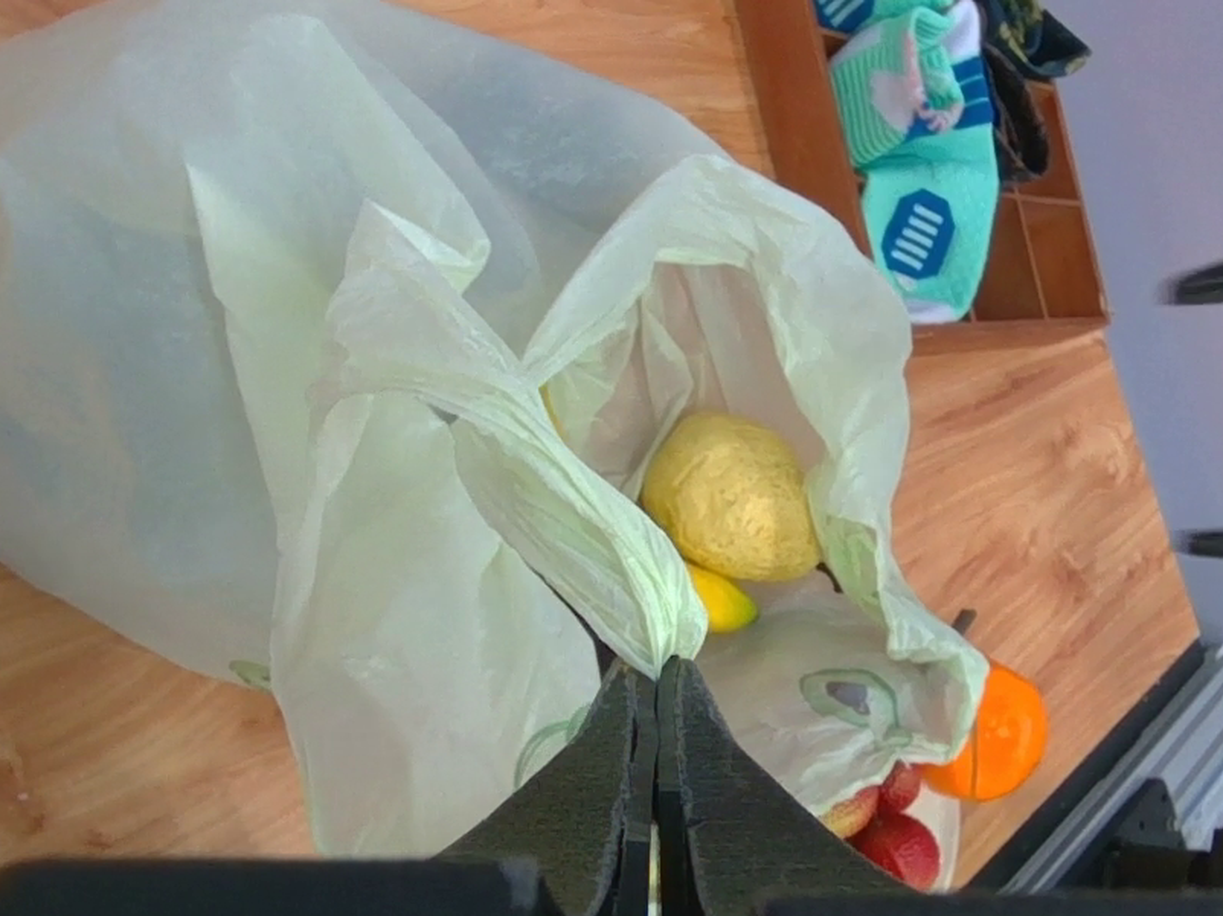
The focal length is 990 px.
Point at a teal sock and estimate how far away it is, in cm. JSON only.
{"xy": [895, 86], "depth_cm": 52.0}
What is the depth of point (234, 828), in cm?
34.8
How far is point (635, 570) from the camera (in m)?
0.145
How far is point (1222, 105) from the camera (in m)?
0.727
